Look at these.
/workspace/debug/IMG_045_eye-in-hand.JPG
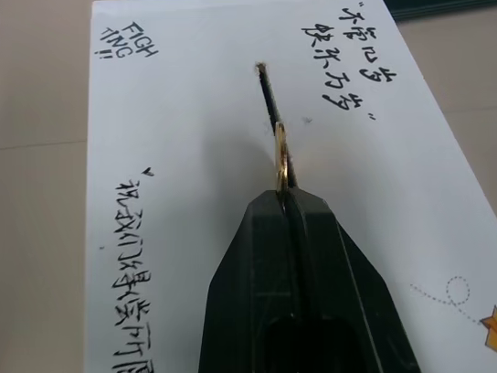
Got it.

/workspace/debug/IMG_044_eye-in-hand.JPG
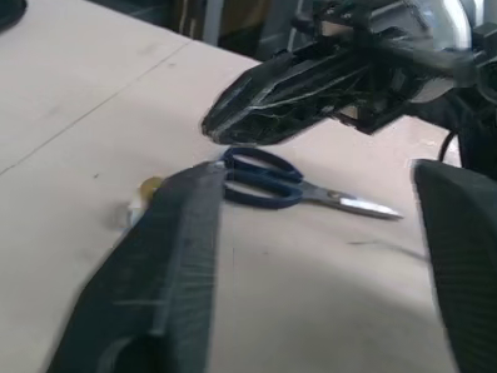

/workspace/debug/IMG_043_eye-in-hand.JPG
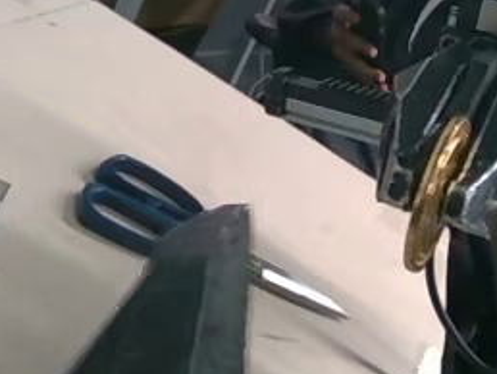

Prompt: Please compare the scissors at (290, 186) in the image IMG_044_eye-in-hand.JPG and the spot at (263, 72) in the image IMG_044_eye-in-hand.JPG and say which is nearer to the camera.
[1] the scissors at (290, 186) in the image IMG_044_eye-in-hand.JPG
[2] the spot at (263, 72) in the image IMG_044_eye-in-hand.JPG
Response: [2] the spot at (263, 72) in the image IMG_044_eye-in-hand.JPG

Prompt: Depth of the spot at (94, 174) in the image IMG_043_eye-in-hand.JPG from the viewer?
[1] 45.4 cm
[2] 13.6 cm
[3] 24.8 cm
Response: [1] 45.4 cm

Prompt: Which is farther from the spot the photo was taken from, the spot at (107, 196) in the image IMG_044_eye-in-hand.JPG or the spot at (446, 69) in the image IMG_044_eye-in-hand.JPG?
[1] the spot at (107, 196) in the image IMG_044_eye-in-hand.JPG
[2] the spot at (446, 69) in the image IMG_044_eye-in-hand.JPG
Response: [1] the spot at (107, 196) in the image IMG_044_eye-in-hand.JPG

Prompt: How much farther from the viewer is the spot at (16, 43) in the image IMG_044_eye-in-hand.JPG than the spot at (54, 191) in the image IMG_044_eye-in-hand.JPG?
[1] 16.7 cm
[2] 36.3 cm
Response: [1] 16.7 cm

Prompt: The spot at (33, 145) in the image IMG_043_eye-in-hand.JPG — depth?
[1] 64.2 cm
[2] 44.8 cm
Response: [2] 44.8 cm

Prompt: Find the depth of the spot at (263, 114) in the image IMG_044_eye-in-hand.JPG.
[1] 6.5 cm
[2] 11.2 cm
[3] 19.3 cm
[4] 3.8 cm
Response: [3] 19.3 cm

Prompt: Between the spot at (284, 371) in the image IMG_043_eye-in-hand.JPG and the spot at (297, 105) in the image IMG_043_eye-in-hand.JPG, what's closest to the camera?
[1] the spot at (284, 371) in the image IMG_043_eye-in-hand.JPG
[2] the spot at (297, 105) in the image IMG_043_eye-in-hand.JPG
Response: [2] the spot at (297, 105) in the image IMG_043_eye-in-hand.JPG

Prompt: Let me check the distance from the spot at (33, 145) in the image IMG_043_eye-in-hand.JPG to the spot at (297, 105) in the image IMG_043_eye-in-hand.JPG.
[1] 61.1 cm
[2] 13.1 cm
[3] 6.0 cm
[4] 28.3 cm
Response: [4] 28.3 cm

